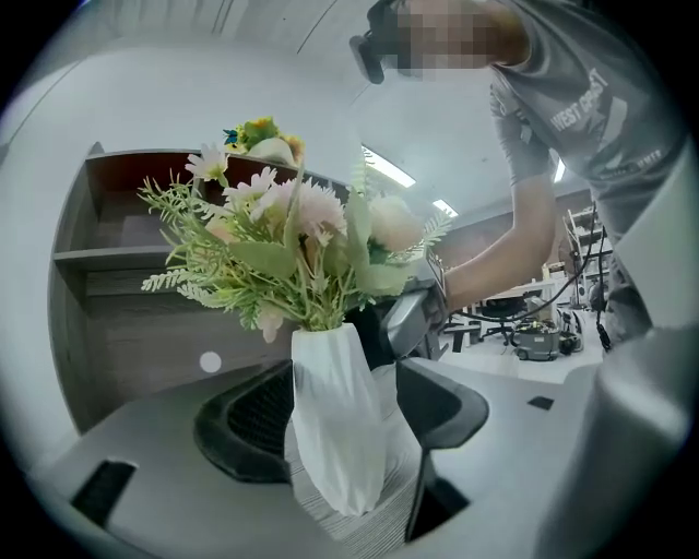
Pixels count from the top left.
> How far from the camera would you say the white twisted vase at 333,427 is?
0.09 meters
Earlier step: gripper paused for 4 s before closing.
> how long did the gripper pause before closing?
4 s
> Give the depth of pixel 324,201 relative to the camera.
0.11 meters
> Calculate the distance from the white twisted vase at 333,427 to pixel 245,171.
0.49 meters
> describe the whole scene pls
A fisheye view shows a white ridged vase holding pale pink and white flowers with green leaves, framed by dark gripper fingers. Behind it is a wooden shelf unit with another bunch of flowers on top, and a person in a grey t-shirt and dark headgear leans in from the right. The background on the right is a bright room with ceiling lights, a chair and assorted equipment.
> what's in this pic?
A wrist or gripper camera view of a white vase of flowers between dark gripper fingers, with a person leaning in from the right.
